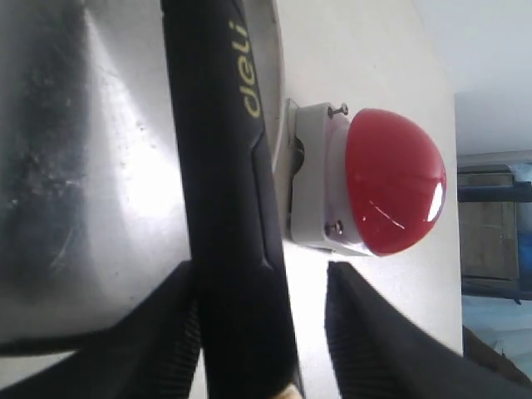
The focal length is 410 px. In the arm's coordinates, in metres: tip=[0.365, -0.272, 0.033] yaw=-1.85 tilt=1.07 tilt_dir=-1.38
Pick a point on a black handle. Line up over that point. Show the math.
Black handle: at (248, 340)
Where the gripper would land: (157, 274)
Gap right in the image ≈ -0.027 m (as if seen from straight overhead; perspective puts the point's pixel right of the landing spot)
Gap up in the image ≈ -0.006 m
Image right, in the arm's axes = (cos(yaw), sin(yaw)) = (cos(-1.85), sin(-1.85)) = (-0.276, -0.961)
Image up, in the arm's axes = (-sin(yaw), cos(yaw)) = (0.961, -0.276)
Move = gap right × image right + gap up × image up = -0.027 × (-0.276, -0.961) + (-0.006) × (0.961, -0.276) = (0.002, 0.028) m
New position = tip + move = (0.365, -0.272) + (0.002, 0.028) = (0.367, -0.244) m
Length of the move = √(0.002² + 0.028²) = 0.028 m
Lined up already (within 0.02 m)? 0.028 ≥ 0.02, so no
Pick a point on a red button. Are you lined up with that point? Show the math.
Red button: at (394, 162)
Where the gripper would land: (157, 274)
Gap right in the image ≈ 0.121 m
Gap up in the image ≈ 0.046 m
Image right, in the arm's axes = (cos(yaw), sin(yaw)) = (cos(-1.85), sin(-1.85)) = (-0.276, -0.961)
Image up, in the arm's axes = (-sin(yaw), cos(yaw)) = (0.961, -0.276)
Move = gap right × image right + gap up × image up = 0.121 × (-0.276, -0.961) + 0.046 × (0.961, -0.276) = (0.011, -0.129) m
New position = tip + move = (0.365, -0.272) + (0.011, -0.129) = (0.376, -0.401) m
Length of the move = √(0.011² + (-0.129)²) = 0.129 m
Lined up (within 0.02 m)? 0.129 ≥ 0.02, so no
